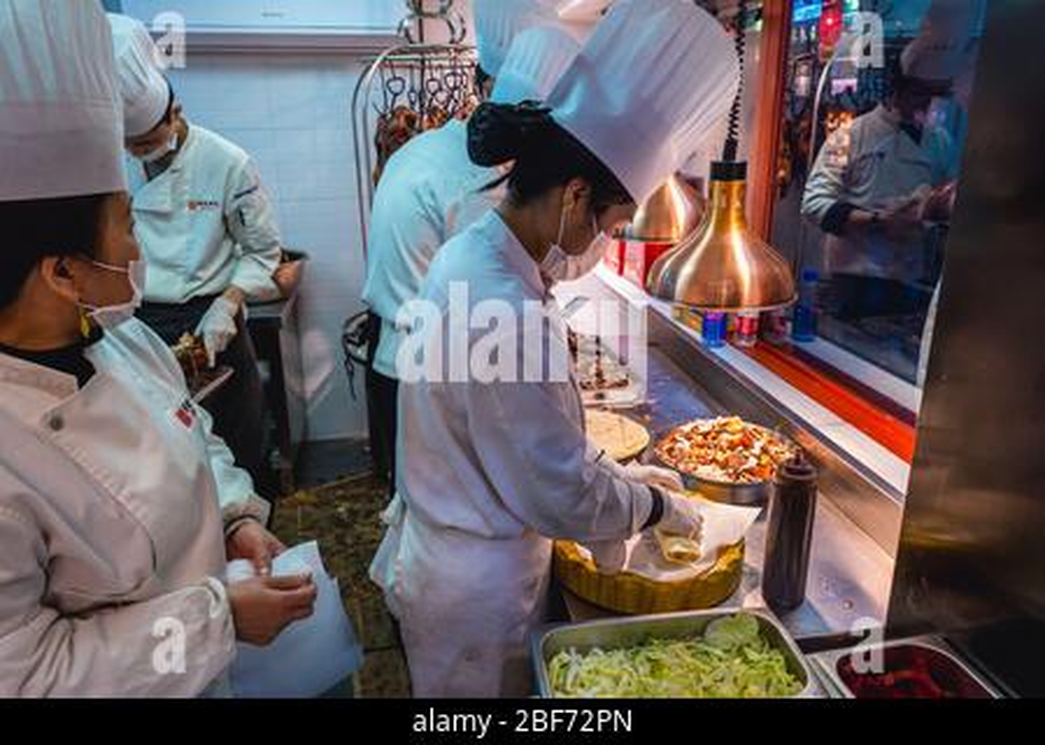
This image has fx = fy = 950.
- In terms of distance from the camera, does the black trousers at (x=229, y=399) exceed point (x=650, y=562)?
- Yes
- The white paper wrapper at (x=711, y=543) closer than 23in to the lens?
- No
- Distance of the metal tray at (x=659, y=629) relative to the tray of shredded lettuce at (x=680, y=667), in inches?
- ~2.5in
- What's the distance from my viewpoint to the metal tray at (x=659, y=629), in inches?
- ~46.1in
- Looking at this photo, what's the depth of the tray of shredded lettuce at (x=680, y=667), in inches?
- ~44.0in
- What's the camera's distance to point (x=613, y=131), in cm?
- ~114.2cm
